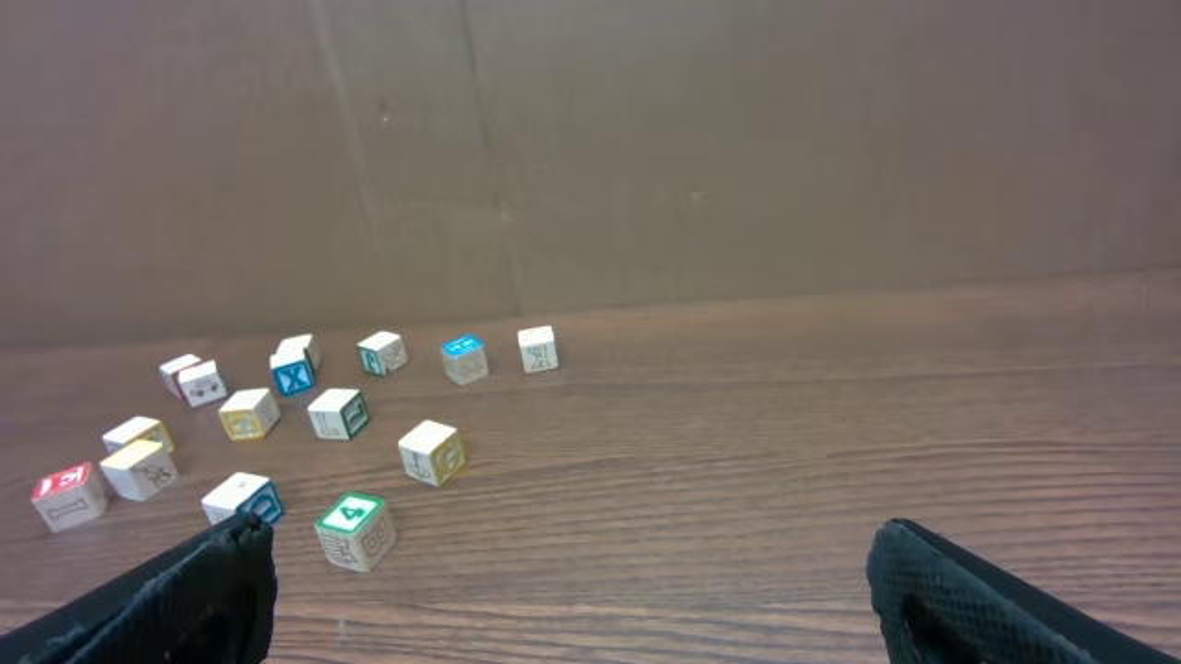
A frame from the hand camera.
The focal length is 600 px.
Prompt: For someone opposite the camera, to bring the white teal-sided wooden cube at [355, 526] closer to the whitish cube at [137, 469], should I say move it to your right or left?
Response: right

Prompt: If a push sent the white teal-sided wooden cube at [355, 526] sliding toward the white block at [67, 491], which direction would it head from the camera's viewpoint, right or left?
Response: left

